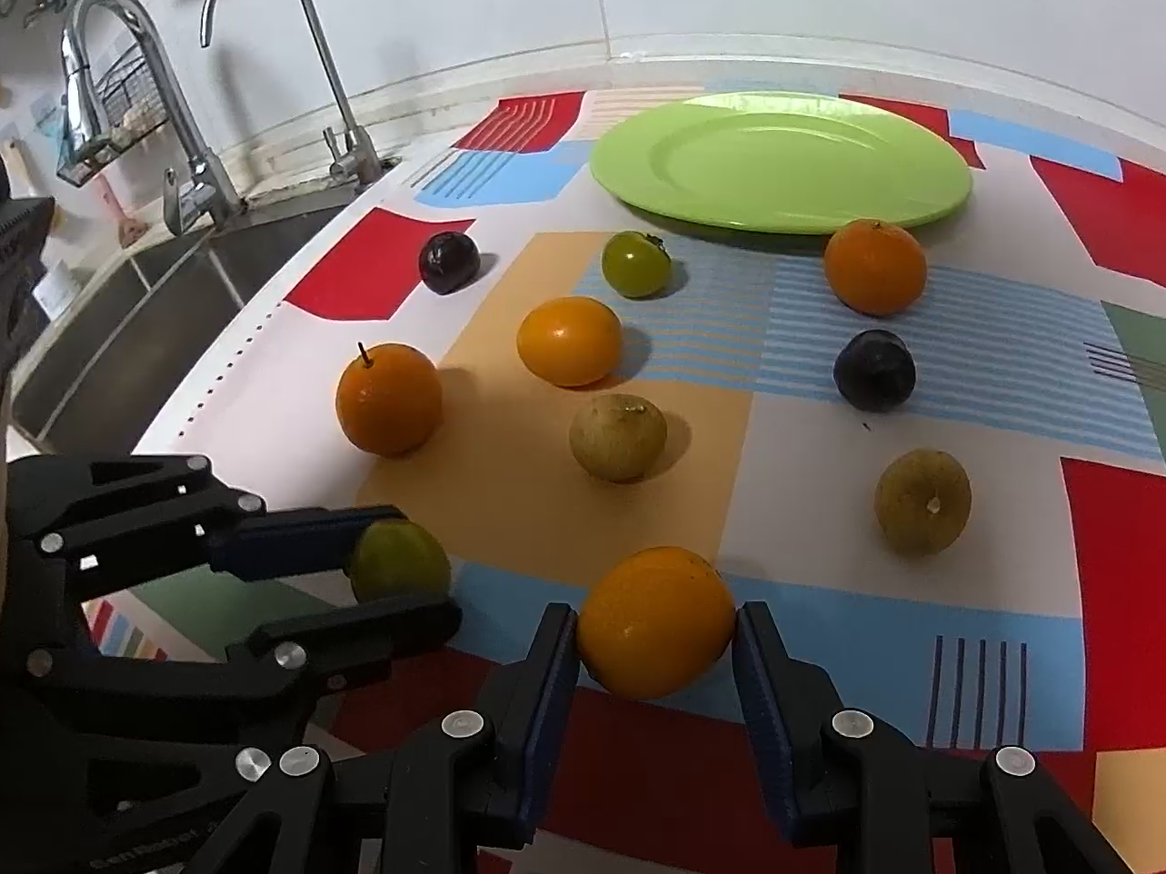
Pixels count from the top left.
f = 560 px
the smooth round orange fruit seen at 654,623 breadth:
0.033 m.
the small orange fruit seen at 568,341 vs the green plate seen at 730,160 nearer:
The small orange fruit.
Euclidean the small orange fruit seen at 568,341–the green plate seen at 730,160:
0.195 m.
